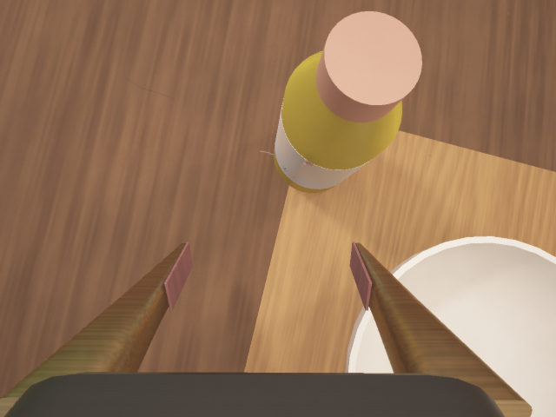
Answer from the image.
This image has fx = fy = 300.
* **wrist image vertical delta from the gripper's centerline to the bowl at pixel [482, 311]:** Down 5.1 centimetres.
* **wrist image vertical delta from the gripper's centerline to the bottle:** Up 7.2 centimetres.
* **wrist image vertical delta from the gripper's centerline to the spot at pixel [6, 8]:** Up 11.7 centimetres.
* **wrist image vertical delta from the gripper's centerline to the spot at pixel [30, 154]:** Up 3.6 centimetres.
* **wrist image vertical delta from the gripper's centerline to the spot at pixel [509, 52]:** Up 9.3 centimetres.
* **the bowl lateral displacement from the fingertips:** Right 12.7 centimetres.
